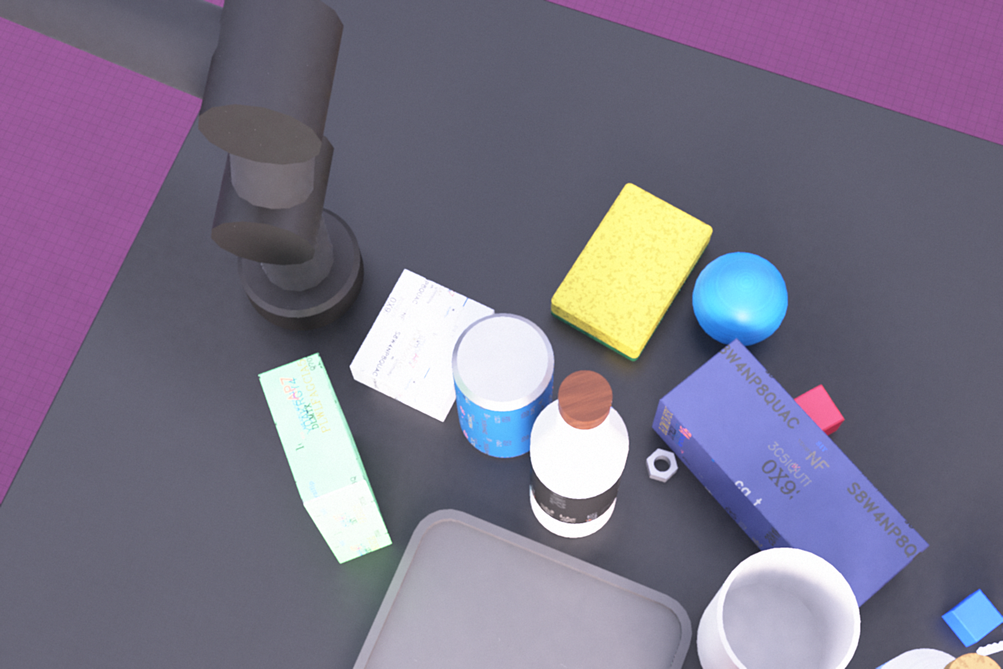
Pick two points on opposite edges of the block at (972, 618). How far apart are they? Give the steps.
Physical size ≈ 3.0 cm
Endpoints: (955, 632), (991, 604)
Size in the image = √((991 - 955)² + (632 - 604)²) = 46 px
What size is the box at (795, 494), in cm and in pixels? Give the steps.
Physical size ≈ 18.4 cm
Endpoints: (687, 377), (881, 587)
Size in the image = √((881 - 687)² + (587 - 377)²) = 286 px
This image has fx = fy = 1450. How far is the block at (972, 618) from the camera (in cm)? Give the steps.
Distance = focal length · physical size / size in the image = 1450 · 3.0 / 46 = 94.6 cm
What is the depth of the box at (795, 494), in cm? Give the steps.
Distance = focal length · physical size / size in the image = 1450 · 18.4 / 286 = 93.3 cm
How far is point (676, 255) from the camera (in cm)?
105.5
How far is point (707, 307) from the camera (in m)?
1.02
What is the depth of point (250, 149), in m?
0.81
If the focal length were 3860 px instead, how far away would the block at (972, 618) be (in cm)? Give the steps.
Distance = focal length · physical size / size in the image = 3860 · 3.0 / 46 = 251.7 cm
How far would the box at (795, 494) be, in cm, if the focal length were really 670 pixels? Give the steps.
Distance = focal length · physical size / size in the image = 670 · 18.4 / 286 = 43.1 cm
